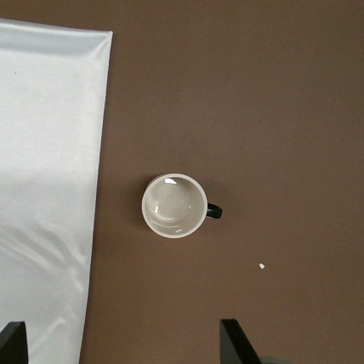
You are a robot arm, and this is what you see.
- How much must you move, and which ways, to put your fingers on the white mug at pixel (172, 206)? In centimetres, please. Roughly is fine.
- 6 cm to the right, 1 cm up, 40 cm forward
